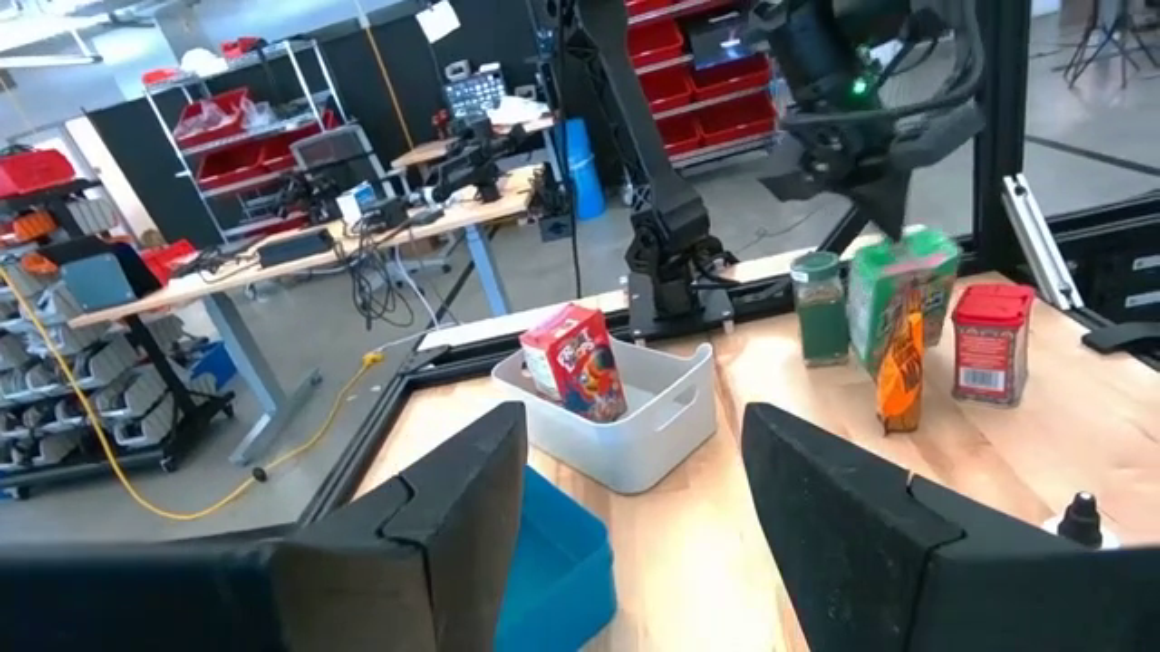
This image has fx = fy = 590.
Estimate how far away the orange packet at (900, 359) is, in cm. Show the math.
Physical size: about 9.8 cm
Edges: (898, 430), (902, 311)
Size in pixels = sqrt((902 - 898)^2 + (430 - 311)^2) = 119 px
Depth = focal length * physical size / size in pixels = 590 * 9.8 / 119 = 48.6 cm
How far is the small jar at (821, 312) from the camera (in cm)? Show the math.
Physical size: about 11.4 cm
Edges: (812, 252), (829, 365)
Size in pixels = sqrt((829 - 812)^2 + (365 - 252)^2) = 114 px
Depth = focal length * physical size / size in pixels = 590 * 11.4 / 114 = 59.0 cm
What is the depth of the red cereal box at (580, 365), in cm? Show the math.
Physical size: about 7.4 cm
Edges: (533, 378), (610, 357)
Size in pixels = sqrt((610 - 533)^2 + (378 - 357)^2) = 80 px
Depth = focal length * physical size / size in pixels = 590 * 7.4 / 80 = 54.6 cm
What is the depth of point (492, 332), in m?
0.866
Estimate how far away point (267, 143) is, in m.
4.286
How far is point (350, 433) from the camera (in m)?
2.493
